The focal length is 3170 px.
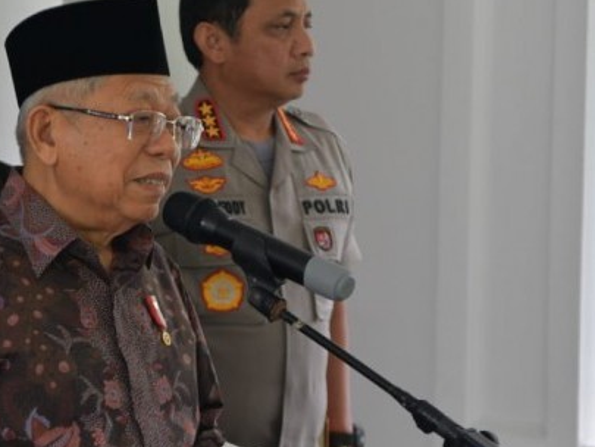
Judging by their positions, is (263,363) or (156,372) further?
(263,363)

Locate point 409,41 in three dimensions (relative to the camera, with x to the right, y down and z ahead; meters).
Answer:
(0.39, -0.64, 11.19)

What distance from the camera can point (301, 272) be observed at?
3908mm

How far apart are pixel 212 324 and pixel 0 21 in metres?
1.51

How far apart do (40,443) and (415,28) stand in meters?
7.53

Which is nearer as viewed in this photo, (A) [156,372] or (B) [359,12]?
(A) [156,372]

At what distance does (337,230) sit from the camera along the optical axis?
574cm

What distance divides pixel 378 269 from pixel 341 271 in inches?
296

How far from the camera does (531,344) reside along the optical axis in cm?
1071

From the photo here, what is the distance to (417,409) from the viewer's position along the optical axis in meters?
4.05

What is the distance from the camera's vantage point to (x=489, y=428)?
35.2 ft

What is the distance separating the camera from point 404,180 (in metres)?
11.2

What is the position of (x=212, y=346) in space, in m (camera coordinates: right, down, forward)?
(-0.15, 0.21, 5.54)

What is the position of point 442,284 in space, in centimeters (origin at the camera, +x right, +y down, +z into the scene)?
(50, 21, 1102)

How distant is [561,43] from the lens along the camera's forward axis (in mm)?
10516

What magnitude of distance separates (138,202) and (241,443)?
1730 mm

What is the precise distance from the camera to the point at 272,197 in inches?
220

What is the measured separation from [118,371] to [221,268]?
169 centimetres

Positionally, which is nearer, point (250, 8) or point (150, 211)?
point (150, 211)

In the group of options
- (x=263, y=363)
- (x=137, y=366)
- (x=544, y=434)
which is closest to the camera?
(x=137, y=366)

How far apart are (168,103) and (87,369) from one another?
1.22 ft

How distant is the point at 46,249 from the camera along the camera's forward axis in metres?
3.83

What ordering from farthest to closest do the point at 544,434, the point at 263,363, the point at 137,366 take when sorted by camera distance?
1. the point at 544,434
2. the point at 263,363
3. the point at 137,366
